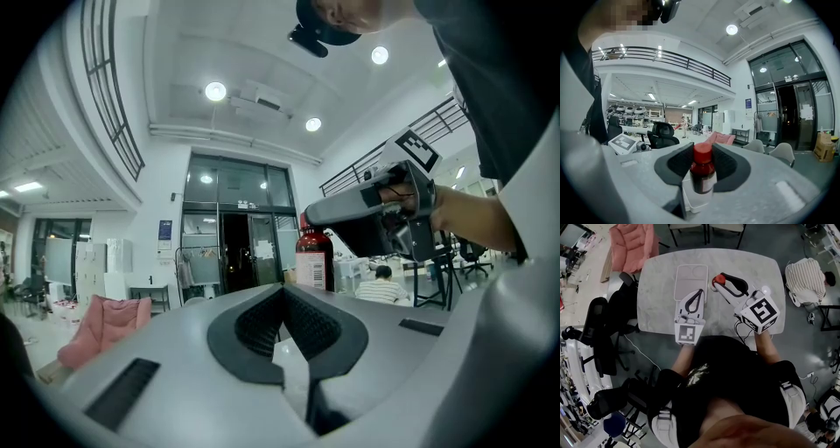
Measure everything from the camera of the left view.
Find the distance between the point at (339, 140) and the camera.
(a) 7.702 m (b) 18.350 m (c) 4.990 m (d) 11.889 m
(c) 4.990 m
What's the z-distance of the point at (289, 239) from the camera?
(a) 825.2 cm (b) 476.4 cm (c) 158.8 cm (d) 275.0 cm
(b) 476.4 cm
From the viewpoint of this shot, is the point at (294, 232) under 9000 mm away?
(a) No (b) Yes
(b) Yes
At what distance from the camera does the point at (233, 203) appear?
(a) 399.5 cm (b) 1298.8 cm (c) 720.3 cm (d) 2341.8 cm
(a) 399.5 cm
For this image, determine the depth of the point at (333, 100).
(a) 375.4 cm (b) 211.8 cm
(a) 375.4 cm
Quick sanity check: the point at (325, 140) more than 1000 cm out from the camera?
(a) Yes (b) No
(b) No
